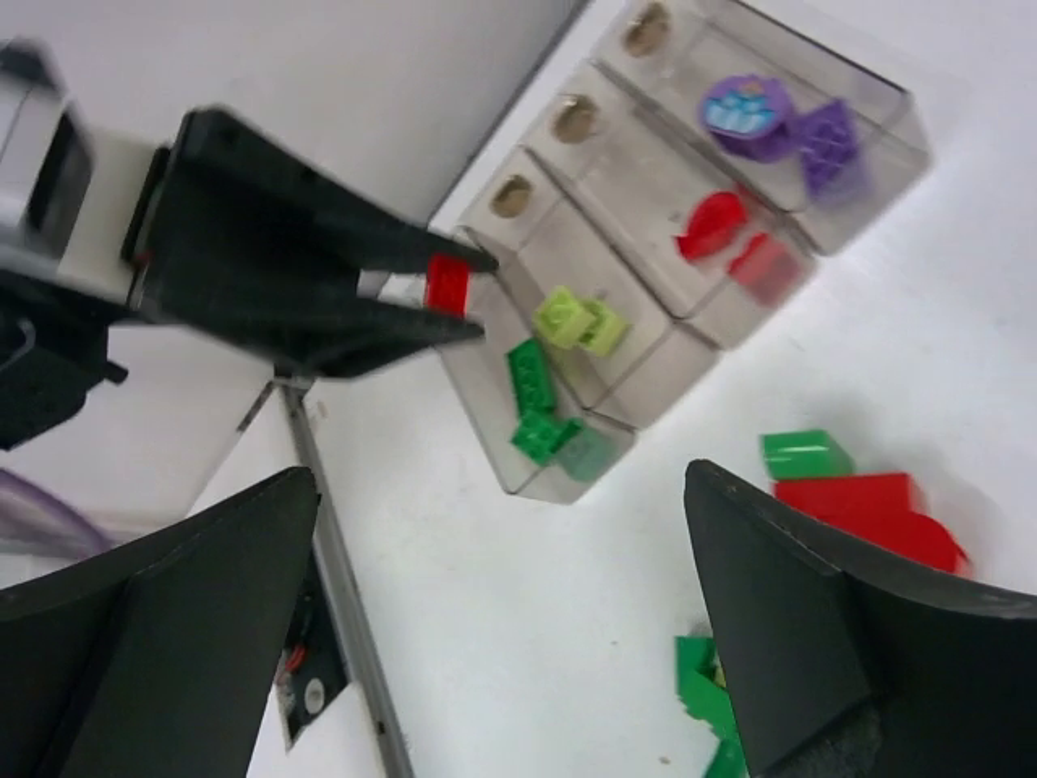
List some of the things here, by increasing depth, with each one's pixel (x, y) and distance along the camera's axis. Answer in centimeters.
1. red plastic toy: [448, 279], 27.4 cm
2. red plastic toy: [885, 511], 28.9 cm
3. green block: [812, 453], 31.1 cm
4. green block: [694, 655], 35.4 cm
5. purple block: [832, 166], 36.3 cm
6. red plastic toy: [767, 269], 36.3 cm
7. clear plastic bin: [658, 359], 38.0 cm
8. purple block: [752, 117], 39.5 cm
9. red plastic toy: [720, 218], 41.2 cm
10. green block: [588, 453], 41.6 cm
11. green block: [561, 318], 44.3 cm
12. green block: [608, 328], 44.7 cm
13. green block: [538, 435], 45.6 cm
14. clear plastic bin: [699, 47], 48.3 cm
15. clear plastic bin: [627, 170], 50.2 cm
16. green block: [529, 370], 50.4 cm
17. clear plastic bin: [480, 373], 53.9 cm

